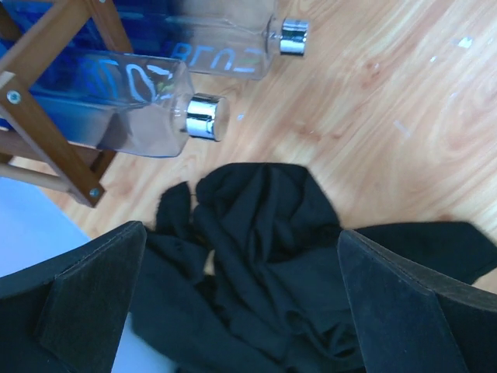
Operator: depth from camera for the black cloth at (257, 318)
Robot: 14.8 inches
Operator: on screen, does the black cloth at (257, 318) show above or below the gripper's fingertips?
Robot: Below
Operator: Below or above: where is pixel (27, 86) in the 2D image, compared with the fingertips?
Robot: Above
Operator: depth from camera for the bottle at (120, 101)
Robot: 9.6 inches
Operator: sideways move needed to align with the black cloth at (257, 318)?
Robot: Right by 0.7 inches
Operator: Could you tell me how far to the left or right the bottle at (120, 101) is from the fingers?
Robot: Left by 3.6 inches
